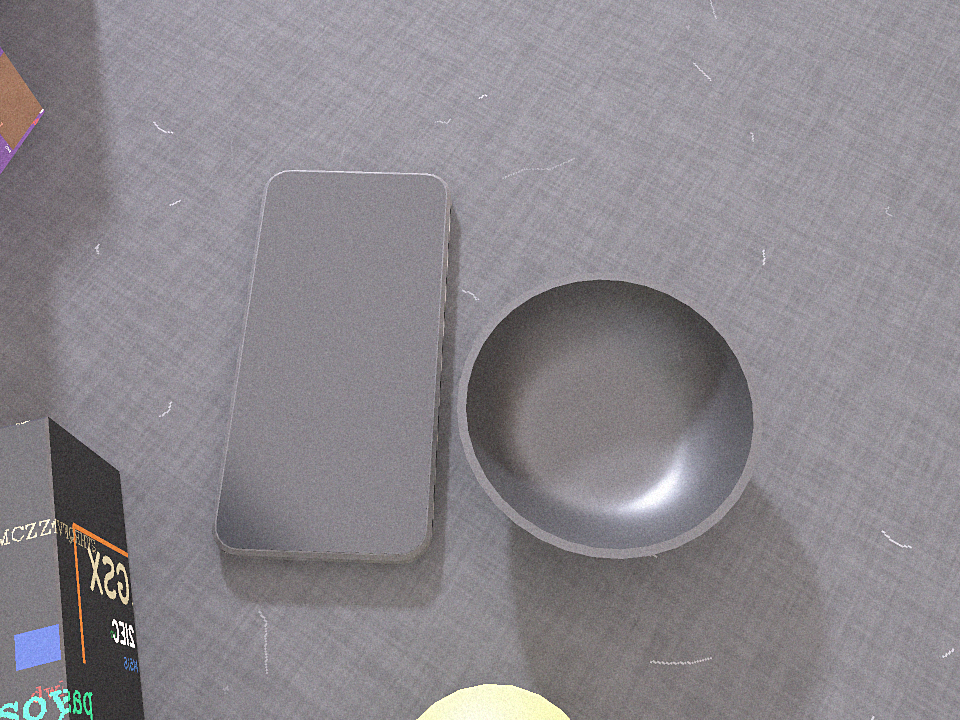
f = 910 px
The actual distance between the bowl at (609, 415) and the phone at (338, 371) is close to 10.0 centimeters.
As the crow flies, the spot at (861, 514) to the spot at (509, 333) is 13.9 centimeters.
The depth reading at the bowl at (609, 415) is 33.0 centimeters.
